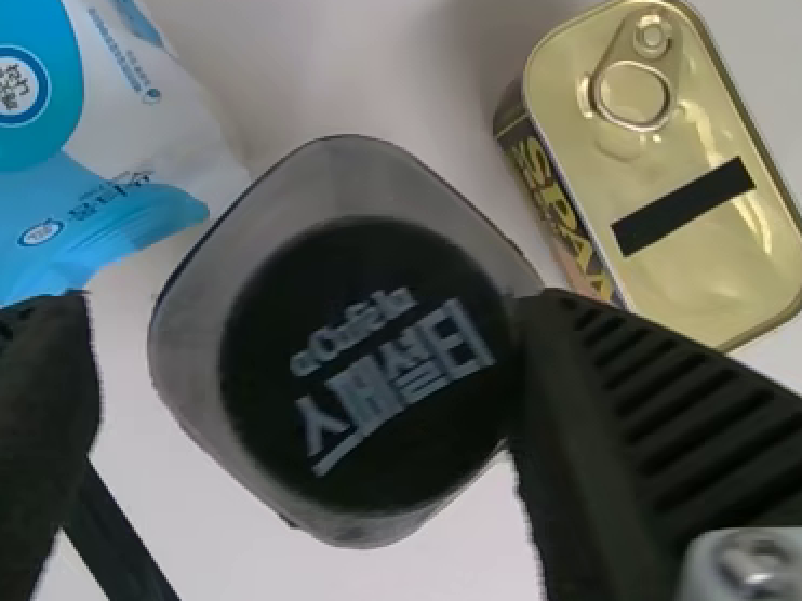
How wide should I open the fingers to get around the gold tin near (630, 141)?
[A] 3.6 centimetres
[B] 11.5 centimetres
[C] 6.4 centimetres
[C]
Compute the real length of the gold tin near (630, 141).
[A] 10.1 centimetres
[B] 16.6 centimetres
[A]
